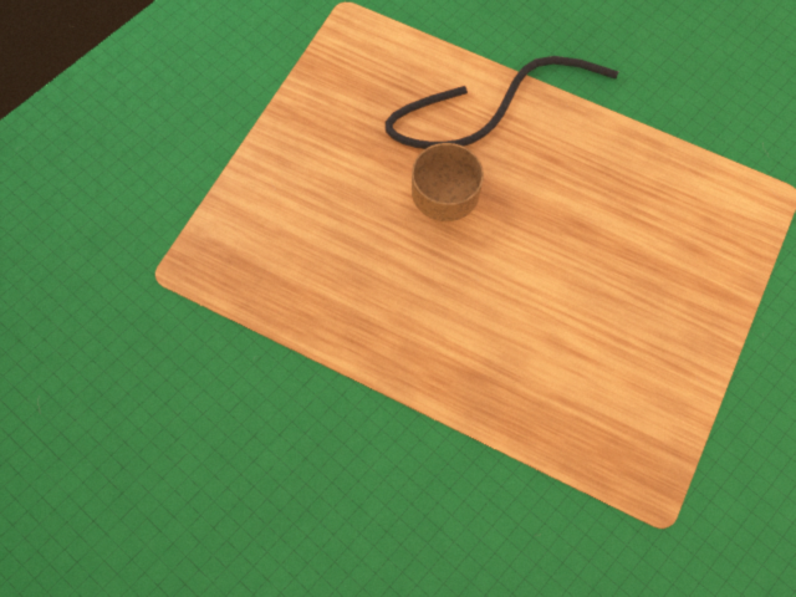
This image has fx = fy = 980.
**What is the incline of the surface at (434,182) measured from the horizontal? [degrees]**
0°

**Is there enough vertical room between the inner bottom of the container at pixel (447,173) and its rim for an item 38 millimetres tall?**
No

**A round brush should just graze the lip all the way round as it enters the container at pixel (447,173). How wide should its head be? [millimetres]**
51 millimetres

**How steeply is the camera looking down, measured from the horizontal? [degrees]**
66°

